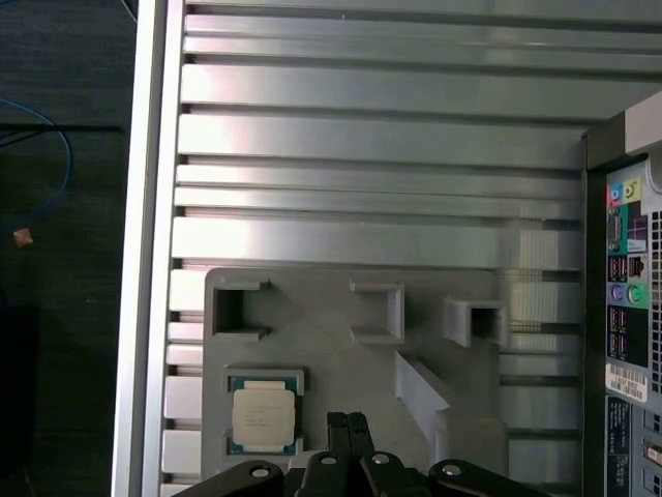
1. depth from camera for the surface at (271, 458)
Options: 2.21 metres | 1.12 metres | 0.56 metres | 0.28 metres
0.28 metres
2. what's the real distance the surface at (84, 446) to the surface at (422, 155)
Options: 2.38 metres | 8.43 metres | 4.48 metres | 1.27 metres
1.27 metres
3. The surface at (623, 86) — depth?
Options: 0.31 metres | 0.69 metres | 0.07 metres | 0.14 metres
0.31 metres
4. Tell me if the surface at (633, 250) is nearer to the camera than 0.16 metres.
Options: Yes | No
No
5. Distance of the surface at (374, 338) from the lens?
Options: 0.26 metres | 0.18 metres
0.26 metres
